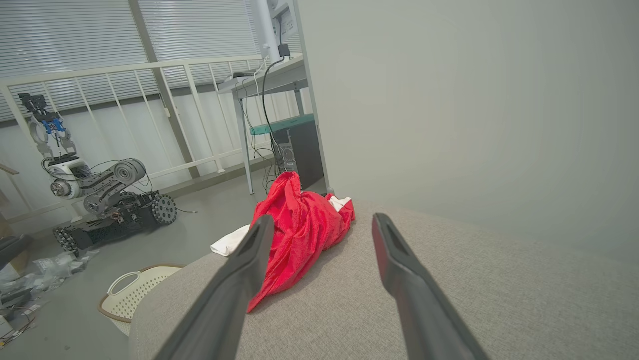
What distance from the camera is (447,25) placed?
50.0 cm

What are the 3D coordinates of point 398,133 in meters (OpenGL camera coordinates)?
(0.224, 0.127, -0.680)

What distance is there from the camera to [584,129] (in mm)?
402

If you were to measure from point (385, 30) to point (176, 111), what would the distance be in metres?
1.667

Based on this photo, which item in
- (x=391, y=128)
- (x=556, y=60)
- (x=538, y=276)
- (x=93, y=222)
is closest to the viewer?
(x=538, y=276)

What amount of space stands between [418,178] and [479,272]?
0.432 metres

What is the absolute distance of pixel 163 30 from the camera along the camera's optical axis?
1554mm

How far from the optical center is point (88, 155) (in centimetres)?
148.3

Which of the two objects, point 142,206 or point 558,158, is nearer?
point 558,158

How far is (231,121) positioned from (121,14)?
3.041 feet

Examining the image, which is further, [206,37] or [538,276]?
[206,37]

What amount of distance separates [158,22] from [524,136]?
201.0 centimetres

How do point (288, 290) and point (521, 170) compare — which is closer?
point (288, 290)

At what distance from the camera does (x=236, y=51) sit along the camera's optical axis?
182.2 centimetres

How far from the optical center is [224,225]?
1377 mm

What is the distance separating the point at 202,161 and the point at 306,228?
183.8cm

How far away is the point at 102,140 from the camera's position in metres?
1.516

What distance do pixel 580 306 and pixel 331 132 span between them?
75.0 centimetres

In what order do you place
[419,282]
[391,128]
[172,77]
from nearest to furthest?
[419,282]
[391,128]
[172,77]

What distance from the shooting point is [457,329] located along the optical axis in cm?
5.8

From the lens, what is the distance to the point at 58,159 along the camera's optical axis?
1.120 meters

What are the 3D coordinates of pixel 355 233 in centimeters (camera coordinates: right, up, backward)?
(6.1, -9.0, -40.5)

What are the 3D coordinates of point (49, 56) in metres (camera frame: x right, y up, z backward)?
(-1.507, 0.686, -1.276)
